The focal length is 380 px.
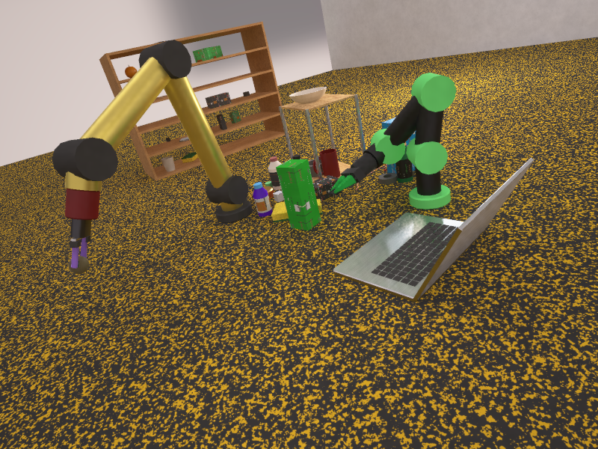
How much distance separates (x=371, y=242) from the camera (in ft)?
3.227

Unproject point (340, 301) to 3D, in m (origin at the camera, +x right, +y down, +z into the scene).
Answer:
(0.089, 0.164, 0.812)

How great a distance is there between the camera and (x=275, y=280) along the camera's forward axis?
943 millimetres

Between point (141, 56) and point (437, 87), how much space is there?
830 mm

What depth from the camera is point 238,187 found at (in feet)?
4.349

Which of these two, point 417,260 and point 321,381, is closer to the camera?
point 321,381

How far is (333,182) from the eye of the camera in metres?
1.338

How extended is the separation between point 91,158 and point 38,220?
1356mm

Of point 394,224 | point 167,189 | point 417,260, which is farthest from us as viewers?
point 167,189

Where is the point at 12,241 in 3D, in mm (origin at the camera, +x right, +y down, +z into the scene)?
(-1291, 76, 1713)

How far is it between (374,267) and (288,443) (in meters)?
0.437

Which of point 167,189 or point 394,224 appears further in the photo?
point 167,189

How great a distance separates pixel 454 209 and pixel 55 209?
6.634ft

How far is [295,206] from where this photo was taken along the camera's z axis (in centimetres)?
113.5

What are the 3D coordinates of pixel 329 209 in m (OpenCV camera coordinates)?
(0.100, -0.051, 1.261)

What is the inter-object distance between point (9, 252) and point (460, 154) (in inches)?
73.37

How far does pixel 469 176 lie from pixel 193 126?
2.964ft

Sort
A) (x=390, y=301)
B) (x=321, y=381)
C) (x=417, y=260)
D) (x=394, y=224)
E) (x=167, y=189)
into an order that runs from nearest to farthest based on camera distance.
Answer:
(x=321, y=381) < (x=390, y=301) < (x=417, y=260) < (x=394, y=224) < (x=167, y=189)

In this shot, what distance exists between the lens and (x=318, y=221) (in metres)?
1.183

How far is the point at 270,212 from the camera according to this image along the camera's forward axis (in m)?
1.328

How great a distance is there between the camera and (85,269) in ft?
3.112

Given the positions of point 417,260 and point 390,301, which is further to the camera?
point 417,260

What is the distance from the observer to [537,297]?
2.285ft
